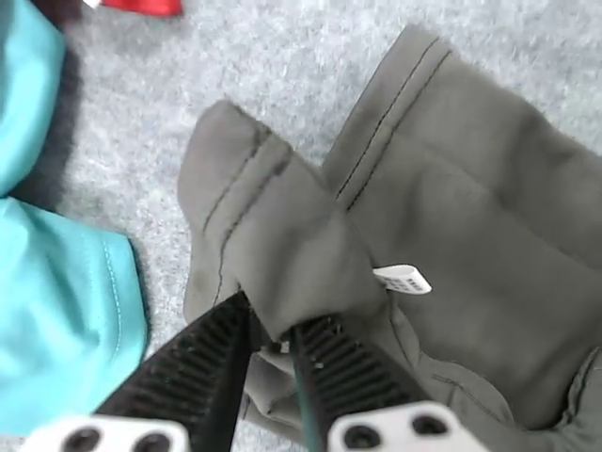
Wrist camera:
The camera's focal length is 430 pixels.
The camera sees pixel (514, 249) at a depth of 15.6 cm.
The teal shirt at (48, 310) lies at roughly 14.8 cm from the camera.
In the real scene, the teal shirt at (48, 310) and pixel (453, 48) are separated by 17.8 cm, point to point.
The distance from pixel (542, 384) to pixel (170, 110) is 17.4 cm.
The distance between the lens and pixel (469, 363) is 15.8 cm.
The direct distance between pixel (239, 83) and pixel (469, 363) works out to 13.7 cm.
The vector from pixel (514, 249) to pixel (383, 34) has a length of 9.5 cm.
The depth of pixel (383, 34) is 16.8 cm.
